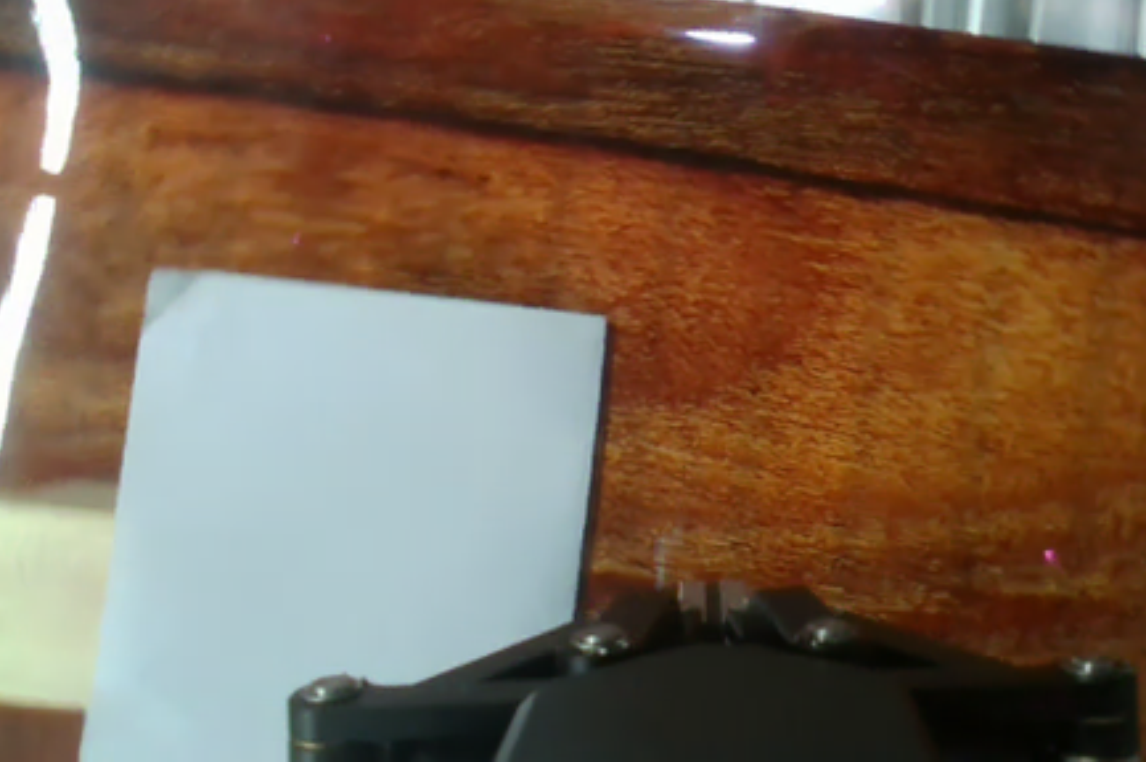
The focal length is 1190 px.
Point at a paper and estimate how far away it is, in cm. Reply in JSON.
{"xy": [366, 422], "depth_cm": 42.6}
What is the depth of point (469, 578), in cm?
42.4
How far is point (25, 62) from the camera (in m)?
0.44
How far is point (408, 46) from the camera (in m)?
0.44
